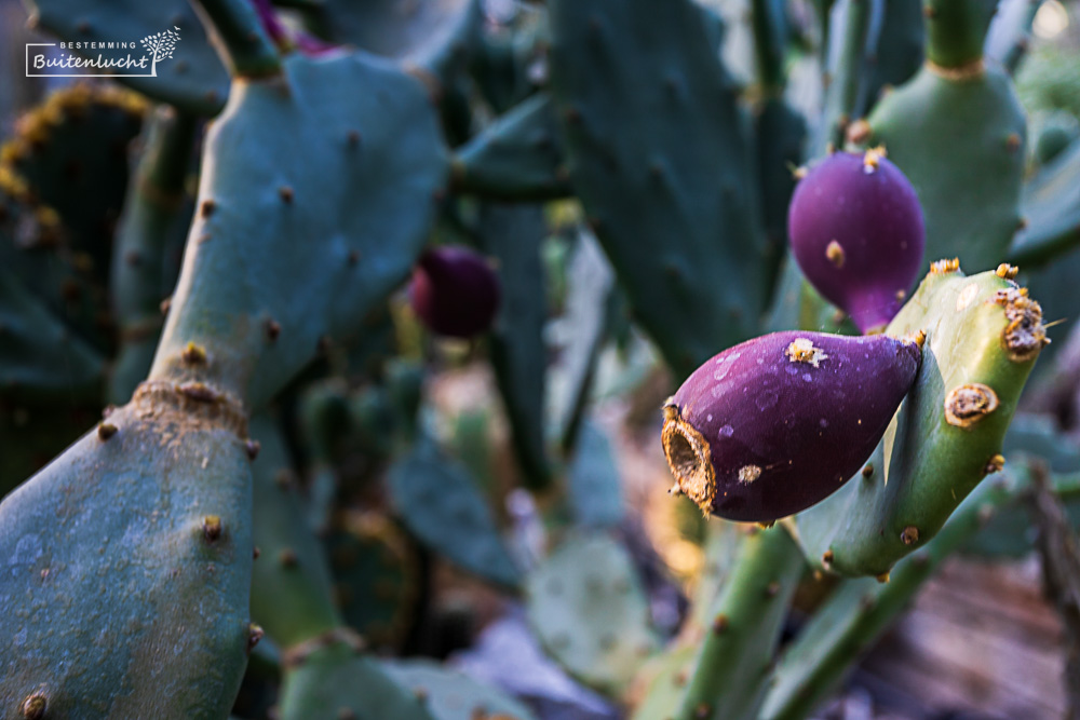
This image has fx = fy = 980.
depth of the purple cactus fruit @ (783,420)
A rough figure will do. approx. 8 in
Please tell me whether the surface at (123,532) or the surface at (807,417) is farther from the camera. the surface at (123,532)
I want to know how far the surface at (756,507) is from the camera. A rough figure will do. approx. 8 in
i need the depth for the surface at (174,436)
A rough figure will do. approx. 11 in
